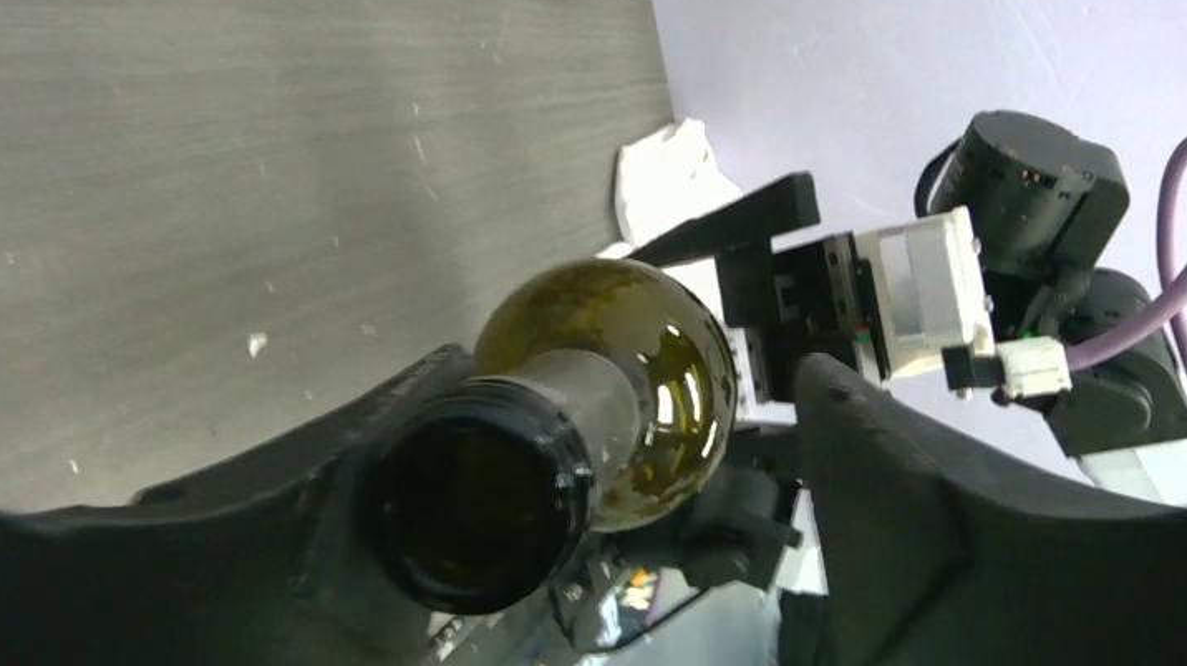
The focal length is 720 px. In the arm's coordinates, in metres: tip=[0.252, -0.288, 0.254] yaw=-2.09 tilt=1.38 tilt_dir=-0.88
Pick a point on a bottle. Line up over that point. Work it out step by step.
Bottle: pixel (528, 449)
Spot straight below the gripper: (58, 412)
Error right in the picture: about -0.060 m (as if seen from straight overhead; perspective puts the point's pixel right of the landing spot)
Error up in the picture: about -0.022 m
Picture right, in the arm's axes = (cos(yaw), sin(yaw)) = (cos(-2.09), sin(-2.09)) = (-0.496, -0.868)
Picture up, in the arm's axes = (-sin(yaw), cos(yaw)) = (0.868, -0.496)
Move = error right * picture right + error up * picture up = -0.060 * (-0.496, -0.868) + (-0.022) * (0.868, -0.496) = (0.011, 0.063) m
New position = tip + move = (0.252, -0.288) + (0.011, 0.063) = (0.263, -0.225) m
Length of the move = sqrt(0.011^2 + 0.063^2) = 0.064 m
Lined up before the move (within 0.02 m)? 0.064 >= 0.02, so no
